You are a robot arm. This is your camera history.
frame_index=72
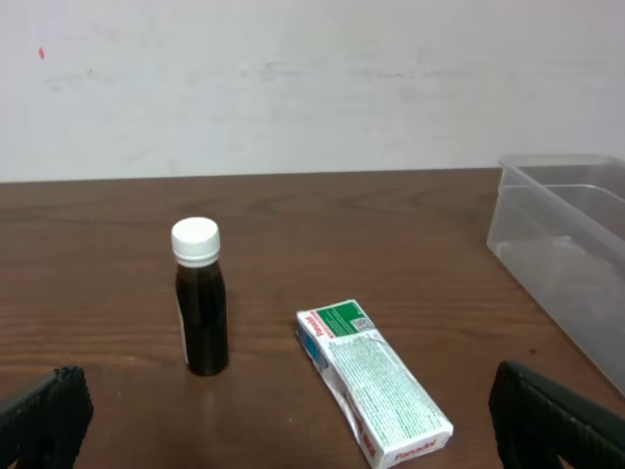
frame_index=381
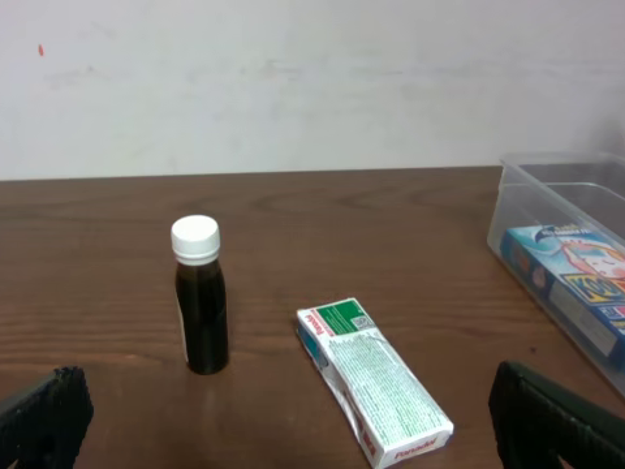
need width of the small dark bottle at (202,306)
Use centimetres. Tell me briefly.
Probably around 3.0 cm.
